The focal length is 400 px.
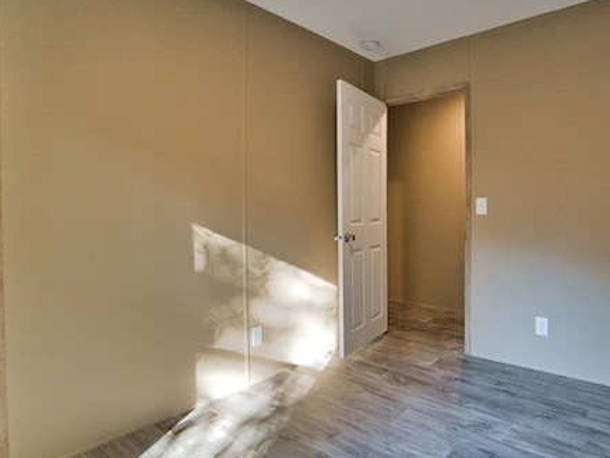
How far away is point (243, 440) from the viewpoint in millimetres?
1998

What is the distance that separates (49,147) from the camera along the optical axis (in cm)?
187

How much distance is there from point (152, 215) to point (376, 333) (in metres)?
2.07

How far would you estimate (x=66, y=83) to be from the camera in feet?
6.23

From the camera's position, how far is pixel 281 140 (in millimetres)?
2736

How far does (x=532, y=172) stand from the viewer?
2.55 metres

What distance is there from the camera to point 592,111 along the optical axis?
2.27 m

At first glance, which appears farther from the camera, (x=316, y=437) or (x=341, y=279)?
(x=341, y=279)

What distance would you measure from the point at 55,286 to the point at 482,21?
114 inches

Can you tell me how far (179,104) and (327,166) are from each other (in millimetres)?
1216

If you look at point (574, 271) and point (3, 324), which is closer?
point (3, 324)

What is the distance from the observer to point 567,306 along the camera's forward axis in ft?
7.92

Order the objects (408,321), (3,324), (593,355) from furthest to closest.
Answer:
(408,321) → (593,355) → (3,324)

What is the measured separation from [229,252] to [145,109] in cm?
89

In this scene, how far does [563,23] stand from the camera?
2.37 m

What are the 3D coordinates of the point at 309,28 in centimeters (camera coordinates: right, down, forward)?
(5, -143, 284)

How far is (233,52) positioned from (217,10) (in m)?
0.23

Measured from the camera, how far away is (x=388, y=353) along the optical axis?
304 cm

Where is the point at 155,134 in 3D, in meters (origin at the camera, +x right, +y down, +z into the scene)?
(-0.76, -0.49, 2.17)

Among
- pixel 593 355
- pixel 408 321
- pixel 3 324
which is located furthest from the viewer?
pixel 408 321

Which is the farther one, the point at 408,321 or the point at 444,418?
the point at 408,321

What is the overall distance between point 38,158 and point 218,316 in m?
1.18

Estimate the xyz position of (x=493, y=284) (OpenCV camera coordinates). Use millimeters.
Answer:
(1391, 407, 2760)
